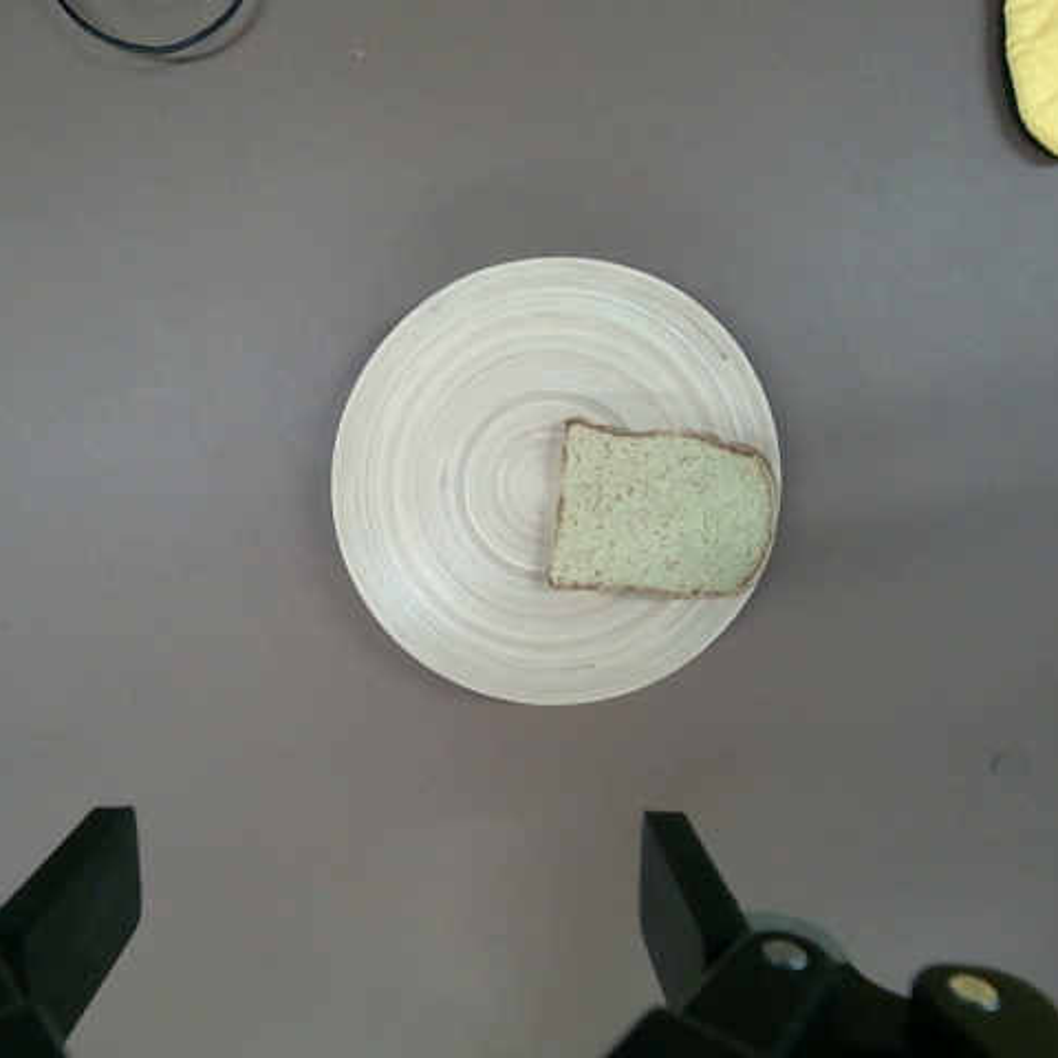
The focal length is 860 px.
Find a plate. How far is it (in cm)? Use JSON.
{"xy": [448, 441], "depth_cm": 59.4}
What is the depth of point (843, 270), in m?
0.584
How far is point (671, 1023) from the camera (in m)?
0.088
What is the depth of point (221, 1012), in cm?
67.8
